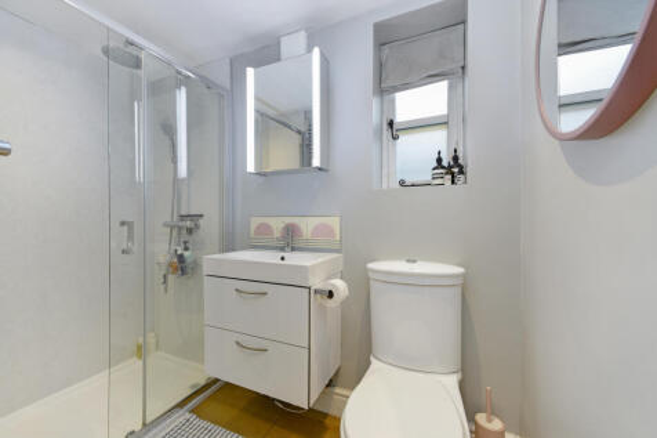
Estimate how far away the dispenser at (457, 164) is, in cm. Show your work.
Edges: (454, 147), (459, 183)
True size ~ 16.8 cm
Apparent size = sqrt((459 - 454)**2 + (183 - 147)**2) = 36 px
Focal length ~ 260 px
Distance from the camera = focal length * true size / apparent size = 260 * 16.8 / 36 = 121.3 cm
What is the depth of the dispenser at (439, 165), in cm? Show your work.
Edges: (439, 150), (439, 185)
True size ~ 17.0 cm
Apparent size = 185 - 150 = 35 px
Distance from the camera = focal length * true size / apparent size = 260 * 17.0 / 35 = 126.3 cm
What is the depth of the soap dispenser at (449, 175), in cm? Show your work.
Edges: (450, 161), (448, 185)
True size ~ 11.1 cm
Apparent size = sqrt((450 - 448)**2 + (185 - 161)**2) = 24 px
Distance from the camera = focal length * true size / apparent size = 260 * 11.1 / 24 = 120.2 cm
